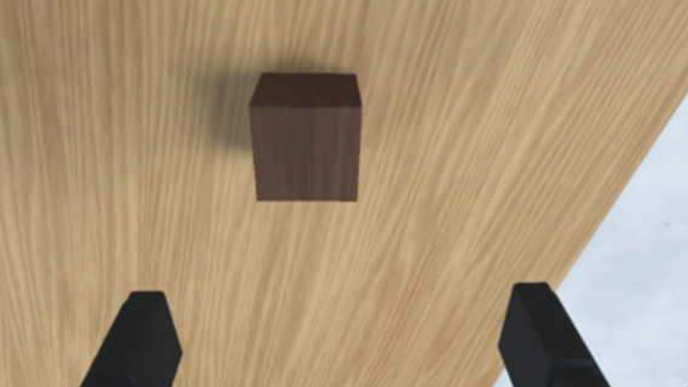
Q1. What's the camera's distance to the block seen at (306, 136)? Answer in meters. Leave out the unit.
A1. 0.180

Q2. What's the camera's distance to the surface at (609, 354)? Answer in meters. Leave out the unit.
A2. 0.328

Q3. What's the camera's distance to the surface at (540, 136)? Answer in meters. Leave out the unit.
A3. 0.233

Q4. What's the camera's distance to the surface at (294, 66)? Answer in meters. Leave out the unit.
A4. 0.209

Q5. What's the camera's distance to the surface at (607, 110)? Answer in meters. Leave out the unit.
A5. 0.227

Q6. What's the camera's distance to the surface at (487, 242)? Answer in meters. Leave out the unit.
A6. 0.268

